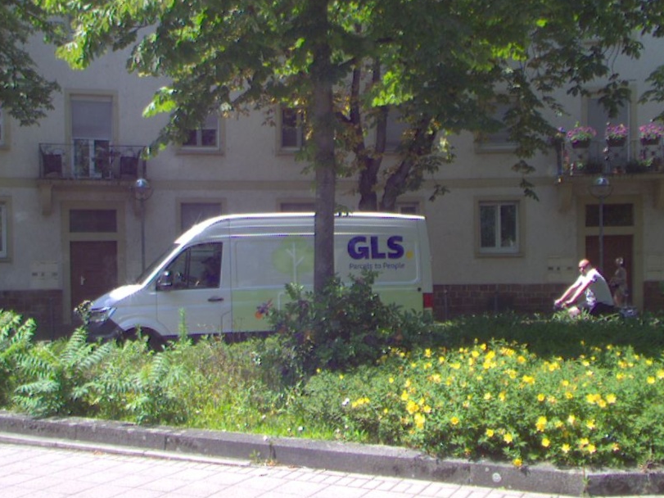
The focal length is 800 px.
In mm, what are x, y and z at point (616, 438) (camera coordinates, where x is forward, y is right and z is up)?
(5192, 1763, -1149)

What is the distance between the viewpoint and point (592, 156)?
24.9m

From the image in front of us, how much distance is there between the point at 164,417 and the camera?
6945mm

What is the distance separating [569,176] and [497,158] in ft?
7.08

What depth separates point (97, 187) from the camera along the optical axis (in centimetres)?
2271

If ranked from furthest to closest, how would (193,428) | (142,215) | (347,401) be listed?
(142,215)
(193,428)
(347,401)

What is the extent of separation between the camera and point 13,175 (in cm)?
2205

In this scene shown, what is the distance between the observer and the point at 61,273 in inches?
884

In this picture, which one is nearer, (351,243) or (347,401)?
(347,401)

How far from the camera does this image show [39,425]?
275 inches

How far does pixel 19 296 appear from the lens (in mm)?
21950

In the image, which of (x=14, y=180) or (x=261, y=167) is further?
(x=261, y=167)

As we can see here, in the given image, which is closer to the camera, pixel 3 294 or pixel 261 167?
pixel 3 294

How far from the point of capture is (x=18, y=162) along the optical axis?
22124 mm

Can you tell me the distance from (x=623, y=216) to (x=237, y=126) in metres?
11.7

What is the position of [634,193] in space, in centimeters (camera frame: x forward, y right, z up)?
(2462, 876, 153)

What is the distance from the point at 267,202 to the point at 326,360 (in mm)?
16920

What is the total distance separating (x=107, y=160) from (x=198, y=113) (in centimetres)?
1393

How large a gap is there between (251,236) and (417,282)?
2.85 metres

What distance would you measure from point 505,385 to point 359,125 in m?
16.2

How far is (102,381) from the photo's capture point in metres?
7.34

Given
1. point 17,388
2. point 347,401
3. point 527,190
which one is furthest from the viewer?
point 527,190

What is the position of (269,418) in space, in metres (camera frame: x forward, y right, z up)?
(7.24, -0.58, -1.49)
